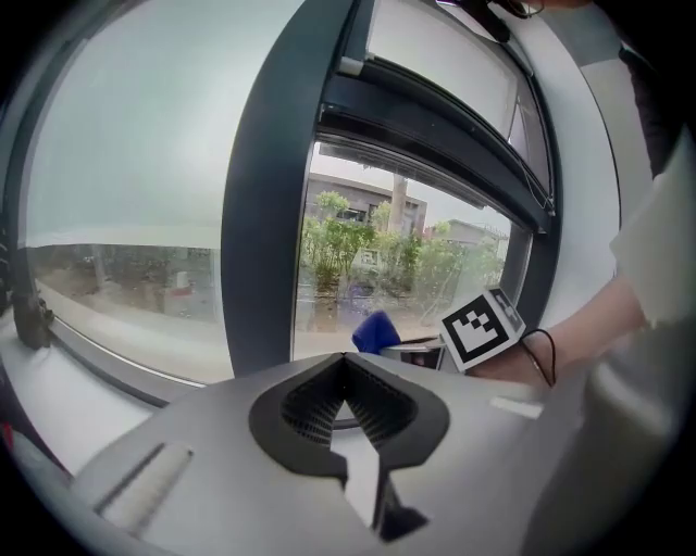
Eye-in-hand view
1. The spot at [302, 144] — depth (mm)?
about 127mm
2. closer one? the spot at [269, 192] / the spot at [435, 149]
the spot at [269, 192]
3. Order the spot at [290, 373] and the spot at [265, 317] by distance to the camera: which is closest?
the spot at [290, 373]
